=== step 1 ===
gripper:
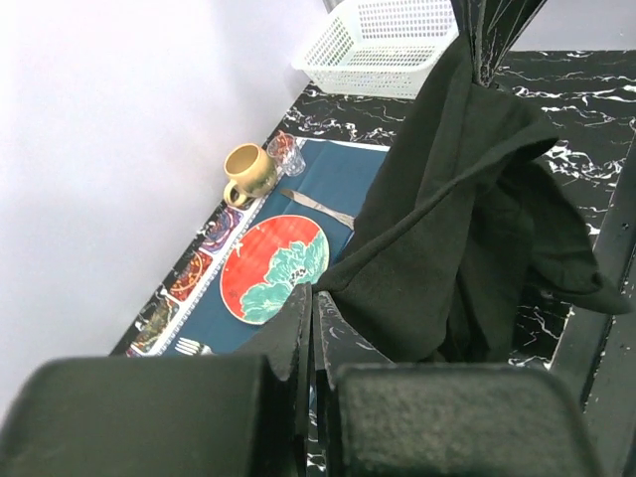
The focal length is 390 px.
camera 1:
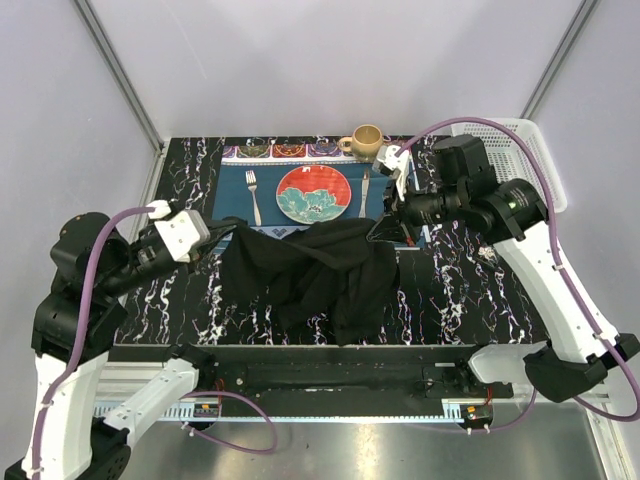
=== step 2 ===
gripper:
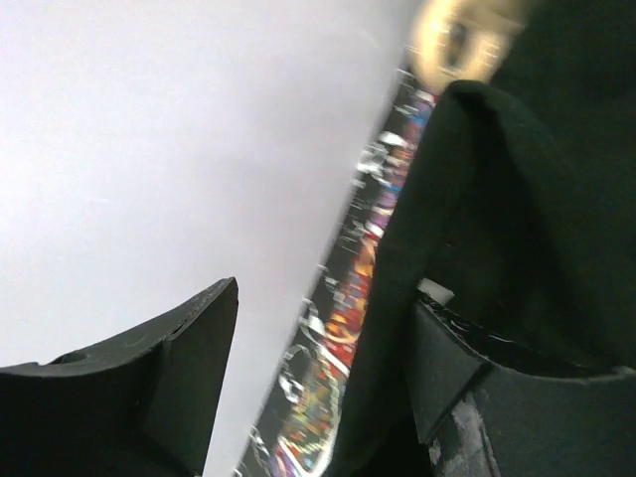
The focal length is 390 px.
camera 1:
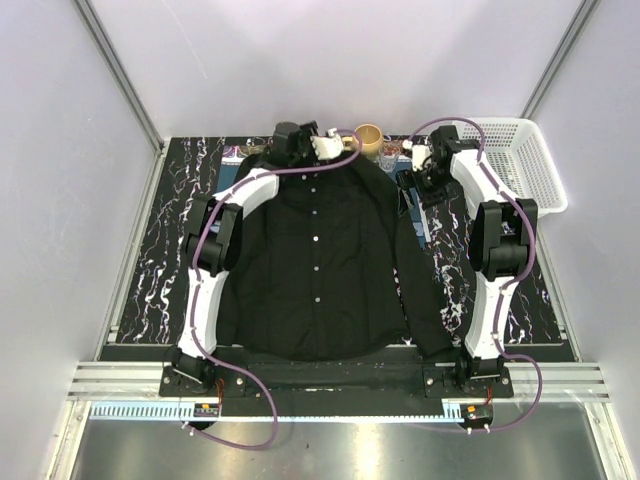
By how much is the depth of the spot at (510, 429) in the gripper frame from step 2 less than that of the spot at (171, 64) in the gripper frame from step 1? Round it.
65 cm.
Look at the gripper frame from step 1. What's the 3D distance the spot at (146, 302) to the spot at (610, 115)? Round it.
92 cm.
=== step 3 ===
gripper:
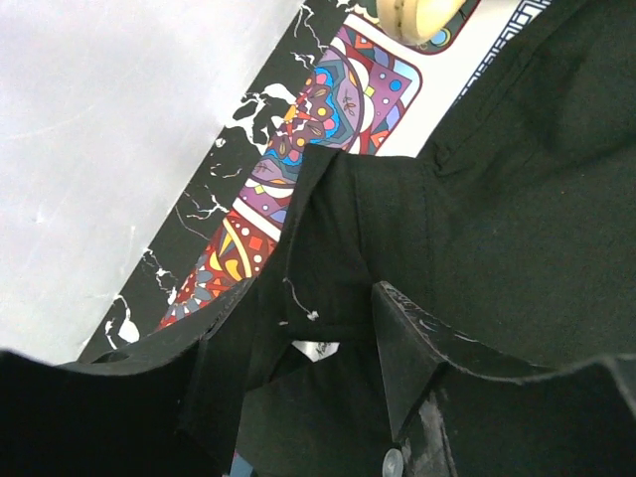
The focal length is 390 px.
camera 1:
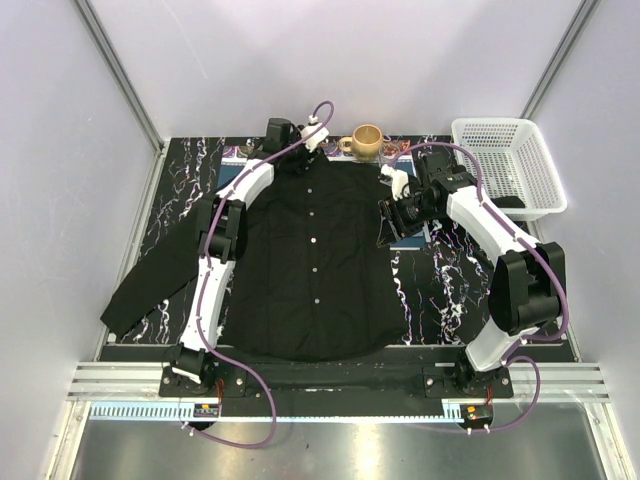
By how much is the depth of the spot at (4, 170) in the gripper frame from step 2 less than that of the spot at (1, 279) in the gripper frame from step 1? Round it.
39 cm.
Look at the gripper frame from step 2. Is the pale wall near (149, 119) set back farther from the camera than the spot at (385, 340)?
Yes.
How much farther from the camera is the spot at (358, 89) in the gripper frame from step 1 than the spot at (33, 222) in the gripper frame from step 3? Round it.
69 cm.
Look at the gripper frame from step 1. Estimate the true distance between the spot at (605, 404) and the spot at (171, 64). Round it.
84 cm.
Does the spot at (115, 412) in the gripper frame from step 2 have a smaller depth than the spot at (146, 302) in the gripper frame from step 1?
Yes.
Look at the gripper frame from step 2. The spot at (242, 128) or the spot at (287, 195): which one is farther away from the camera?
The spot at (287, 195).
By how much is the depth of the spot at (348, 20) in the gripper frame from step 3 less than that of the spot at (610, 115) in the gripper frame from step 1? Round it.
42 cm.
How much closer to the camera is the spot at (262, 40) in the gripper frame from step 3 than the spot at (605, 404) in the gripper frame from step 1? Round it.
21 cm.
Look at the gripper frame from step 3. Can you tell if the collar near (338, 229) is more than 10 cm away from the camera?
Yes.
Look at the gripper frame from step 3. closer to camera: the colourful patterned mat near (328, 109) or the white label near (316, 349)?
The white label.
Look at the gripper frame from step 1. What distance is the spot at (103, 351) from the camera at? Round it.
77 cm.
